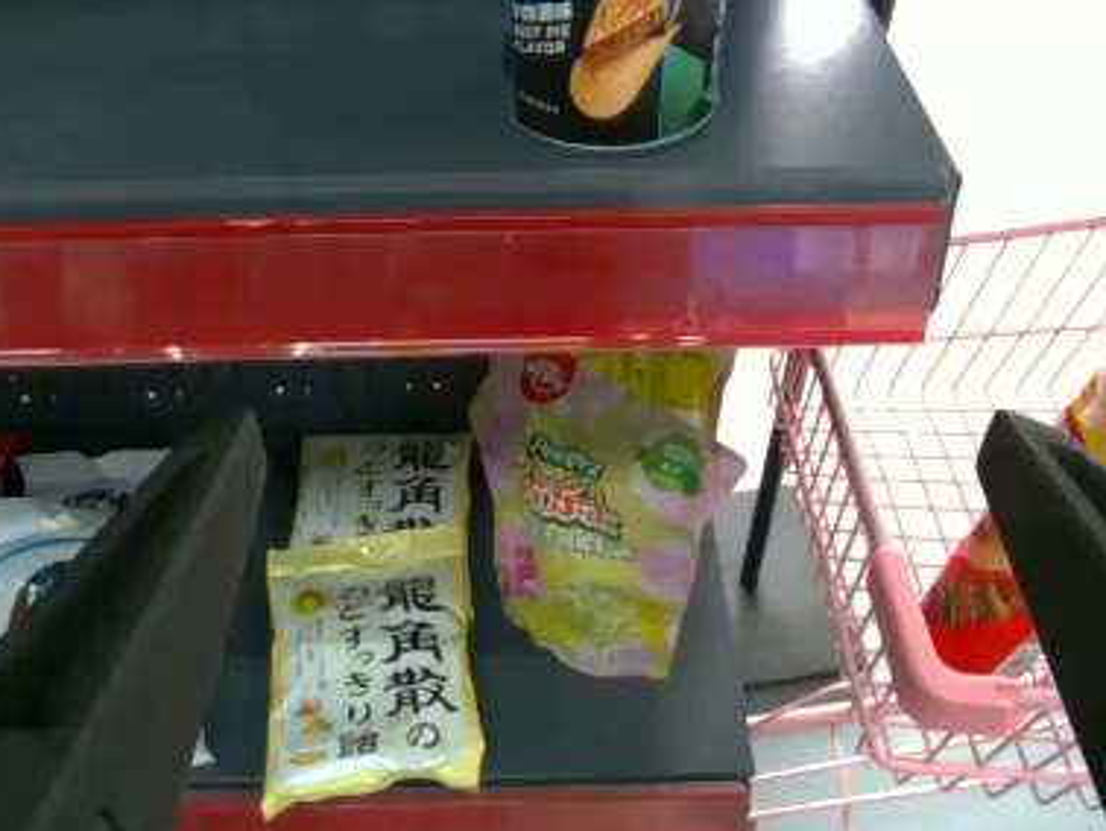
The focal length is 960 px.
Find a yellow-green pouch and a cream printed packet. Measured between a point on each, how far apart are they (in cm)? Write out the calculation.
Yellow-green pouch: at (592, 507), depth ≈ 54.0 cm
Cream printed packet: at (367, 653), depth ≈ 60.7 cm
Offset across the image ≈ 16.8 cm
Depth offset = 60.7 − 54.0 = 6.7 cm
Total distance = √(offset across the image² + depth offset²) = √(16.8² + 6.7²) = 18.1 cm
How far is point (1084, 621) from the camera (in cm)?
9.9
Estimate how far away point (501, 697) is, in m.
0.615
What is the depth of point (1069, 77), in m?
2.340
